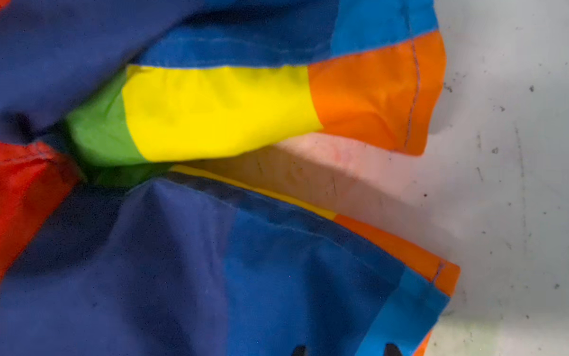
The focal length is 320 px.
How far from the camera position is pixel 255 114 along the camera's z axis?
0.130 metres

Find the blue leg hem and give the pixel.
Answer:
[390, 329]

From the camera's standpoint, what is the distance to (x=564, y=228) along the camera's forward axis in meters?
0.114

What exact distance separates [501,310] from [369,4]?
0.134 metres

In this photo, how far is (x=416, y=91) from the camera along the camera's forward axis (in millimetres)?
122

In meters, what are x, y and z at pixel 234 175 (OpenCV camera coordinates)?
(-0.022, -0.001, 0.156)

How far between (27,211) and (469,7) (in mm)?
205

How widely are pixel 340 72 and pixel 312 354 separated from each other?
101 mm

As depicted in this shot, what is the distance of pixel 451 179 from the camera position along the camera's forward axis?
0.129 meters

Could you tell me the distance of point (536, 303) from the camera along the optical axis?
4.57 inches

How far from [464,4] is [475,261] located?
0.351 ft

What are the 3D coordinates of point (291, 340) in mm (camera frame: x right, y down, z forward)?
(4, 58, 124)

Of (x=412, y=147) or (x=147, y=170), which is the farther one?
(x=147, y=170)

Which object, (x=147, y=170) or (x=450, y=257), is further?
(x=147, y=170)

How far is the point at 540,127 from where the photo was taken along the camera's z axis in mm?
119

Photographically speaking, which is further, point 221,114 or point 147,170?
point 147,170

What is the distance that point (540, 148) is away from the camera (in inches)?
4.68

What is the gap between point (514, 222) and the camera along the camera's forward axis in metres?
0.120
